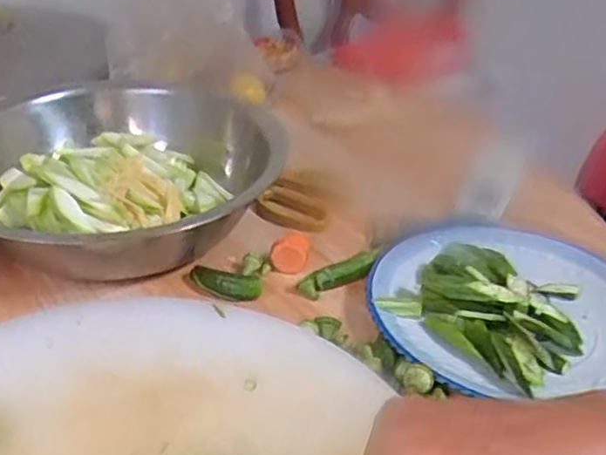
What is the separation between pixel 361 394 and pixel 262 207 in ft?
0.957

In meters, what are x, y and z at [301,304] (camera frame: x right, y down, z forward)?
(-0.002, 0.069, 0.581)

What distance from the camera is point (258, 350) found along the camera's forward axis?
0.478m

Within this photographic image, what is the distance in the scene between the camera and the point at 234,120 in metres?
0.730

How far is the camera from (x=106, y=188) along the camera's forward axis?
1.911 feet

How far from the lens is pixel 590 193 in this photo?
185.0cm

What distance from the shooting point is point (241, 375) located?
0.459 meters

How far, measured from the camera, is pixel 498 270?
0.584 meters

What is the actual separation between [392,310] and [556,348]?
0.426 feet

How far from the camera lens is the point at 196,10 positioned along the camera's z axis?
847 mm

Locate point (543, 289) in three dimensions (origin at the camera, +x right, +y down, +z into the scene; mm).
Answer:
(214, 56, 592)

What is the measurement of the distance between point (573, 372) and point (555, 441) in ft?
0.916

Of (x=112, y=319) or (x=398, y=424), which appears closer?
(x=398, y=424)

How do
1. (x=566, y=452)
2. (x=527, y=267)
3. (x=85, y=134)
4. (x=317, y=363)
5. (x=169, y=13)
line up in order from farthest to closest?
(x=169, y=13)
(x=85, y=134)
(x=527, y=267)
(x=317, y=363)
(x=566, y=452)

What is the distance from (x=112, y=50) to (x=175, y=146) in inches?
8.01

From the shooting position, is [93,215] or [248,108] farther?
[248,108]

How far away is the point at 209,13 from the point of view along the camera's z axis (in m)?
0.848

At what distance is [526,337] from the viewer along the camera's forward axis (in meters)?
0.514

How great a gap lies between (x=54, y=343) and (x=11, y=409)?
0.064 metres

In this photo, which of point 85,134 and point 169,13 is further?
point 169,13

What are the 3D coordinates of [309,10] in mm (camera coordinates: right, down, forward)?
(9, -397, 1233)

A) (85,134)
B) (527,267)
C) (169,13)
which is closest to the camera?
(527,267)

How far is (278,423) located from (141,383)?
4.05 inches
